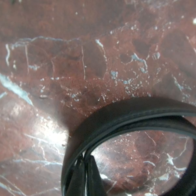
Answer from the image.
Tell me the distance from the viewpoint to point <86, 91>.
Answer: About 10.0cm
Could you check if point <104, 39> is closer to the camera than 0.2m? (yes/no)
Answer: Yes
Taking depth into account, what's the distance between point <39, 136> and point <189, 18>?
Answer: About 16.5cm
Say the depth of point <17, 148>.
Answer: About 10.2cm
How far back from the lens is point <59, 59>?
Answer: About 8.8cm
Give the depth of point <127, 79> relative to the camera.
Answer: About 10.4cm
